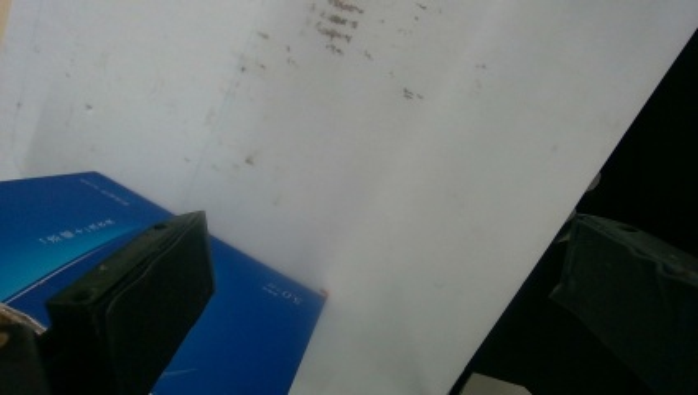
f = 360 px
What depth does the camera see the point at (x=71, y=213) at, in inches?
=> 10.1 inches.
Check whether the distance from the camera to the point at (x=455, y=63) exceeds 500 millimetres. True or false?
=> False.
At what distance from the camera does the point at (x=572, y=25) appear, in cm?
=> 26.6 centimetres.
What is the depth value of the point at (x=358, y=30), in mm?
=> 282 millimetres.
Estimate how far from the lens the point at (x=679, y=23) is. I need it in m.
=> 0.258 metres.
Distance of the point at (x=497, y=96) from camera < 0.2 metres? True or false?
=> False.
